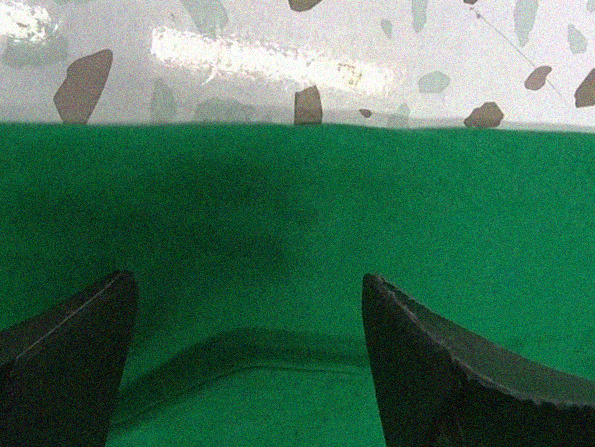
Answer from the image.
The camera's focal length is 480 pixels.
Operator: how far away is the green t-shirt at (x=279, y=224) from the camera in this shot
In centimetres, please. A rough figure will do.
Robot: The camera is 17 cm from the green t-shirt at (x=279, y=224).
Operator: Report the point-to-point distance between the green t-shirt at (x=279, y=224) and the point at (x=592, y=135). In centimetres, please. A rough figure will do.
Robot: Looks like 15 cm.
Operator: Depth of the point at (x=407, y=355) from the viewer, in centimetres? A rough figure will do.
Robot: I'd say 10 cm.
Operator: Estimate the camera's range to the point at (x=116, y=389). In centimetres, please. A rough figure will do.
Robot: 13 cm.
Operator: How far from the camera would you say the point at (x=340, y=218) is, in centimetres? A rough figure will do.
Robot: Roughly 18 cm.
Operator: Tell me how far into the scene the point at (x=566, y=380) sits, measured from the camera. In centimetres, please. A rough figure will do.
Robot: 8 cm from the camera.
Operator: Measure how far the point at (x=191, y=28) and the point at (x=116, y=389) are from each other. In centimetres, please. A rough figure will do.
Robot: Around 11 cm.
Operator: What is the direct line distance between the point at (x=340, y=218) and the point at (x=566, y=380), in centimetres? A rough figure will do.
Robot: Looks like 11 cm.
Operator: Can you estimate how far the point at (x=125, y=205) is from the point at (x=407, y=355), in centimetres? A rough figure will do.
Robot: About 10 cm.
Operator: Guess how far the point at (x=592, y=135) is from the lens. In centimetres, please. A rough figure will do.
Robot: That's 22 cm.
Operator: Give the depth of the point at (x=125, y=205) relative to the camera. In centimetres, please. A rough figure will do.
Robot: The depth is 15 cm.
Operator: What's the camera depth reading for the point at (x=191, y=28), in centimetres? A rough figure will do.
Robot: About 15 cm.
